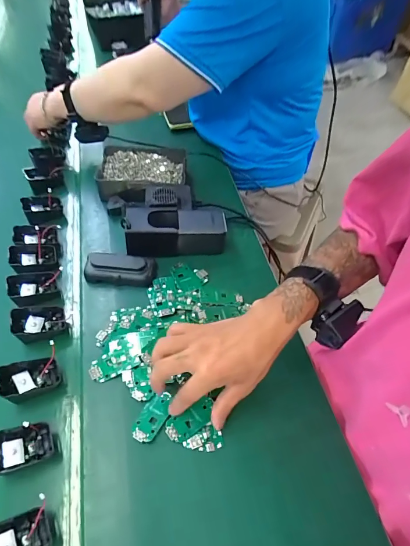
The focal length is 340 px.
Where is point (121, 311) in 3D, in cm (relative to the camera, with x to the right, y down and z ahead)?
(-12.2, 5.7, 47.1)

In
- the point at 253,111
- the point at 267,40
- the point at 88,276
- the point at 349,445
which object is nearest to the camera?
the point at 349,445

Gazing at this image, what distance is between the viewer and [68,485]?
332 mm

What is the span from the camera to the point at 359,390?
1.148ft

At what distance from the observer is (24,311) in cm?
44.4

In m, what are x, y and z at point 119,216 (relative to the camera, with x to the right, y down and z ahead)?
(-0.157, -0.097, 0.608)

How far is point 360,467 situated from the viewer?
1.197 ft

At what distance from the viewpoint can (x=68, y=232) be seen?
616 millimetres

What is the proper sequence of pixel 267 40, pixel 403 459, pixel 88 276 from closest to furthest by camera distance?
pixel 403 459 < pixel 88 276 < pixel 267 40

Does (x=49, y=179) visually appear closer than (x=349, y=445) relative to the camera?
No

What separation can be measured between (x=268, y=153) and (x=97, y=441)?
2.144 ft

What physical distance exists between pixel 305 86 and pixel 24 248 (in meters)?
0.599

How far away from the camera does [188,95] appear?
644 mm

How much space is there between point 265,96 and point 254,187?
182mm

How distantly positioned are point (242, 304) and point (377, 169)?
22.8 centimetres

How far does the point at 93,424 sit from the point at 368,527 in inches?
12.09

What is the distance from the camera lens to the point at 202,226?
528 mm

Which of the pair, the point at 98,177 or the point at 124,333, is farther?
the point at 98,177

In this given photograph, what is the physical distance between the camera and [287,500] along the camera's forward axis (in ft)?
1.175

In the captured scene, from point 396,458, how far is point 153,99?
0.621m

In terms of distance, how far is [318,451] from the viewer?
385mm

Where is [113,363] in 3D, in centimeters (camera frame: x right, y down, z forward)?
(-11.7, 11.7, 41.0)
